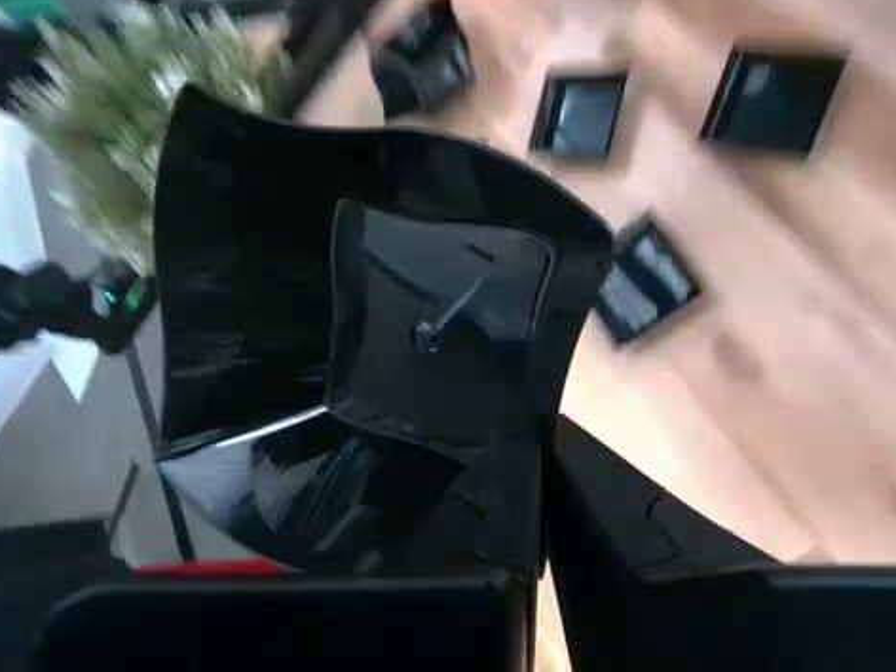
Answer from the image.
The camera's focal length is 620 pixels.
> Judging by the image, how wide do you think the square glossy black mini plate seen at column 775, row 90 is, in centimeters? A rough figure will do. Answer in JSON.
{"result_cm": 6}
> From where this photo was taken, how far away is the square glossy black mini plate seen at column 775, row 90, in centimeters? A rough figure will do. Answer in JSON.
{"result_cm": 34}
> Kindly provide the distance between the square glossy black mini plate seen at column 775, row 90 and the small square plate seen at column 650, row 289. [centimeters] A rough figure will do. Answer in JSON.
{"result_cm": 13}
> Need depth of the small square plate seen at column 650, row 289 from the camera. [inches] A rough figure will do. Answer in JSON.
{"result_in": 14}
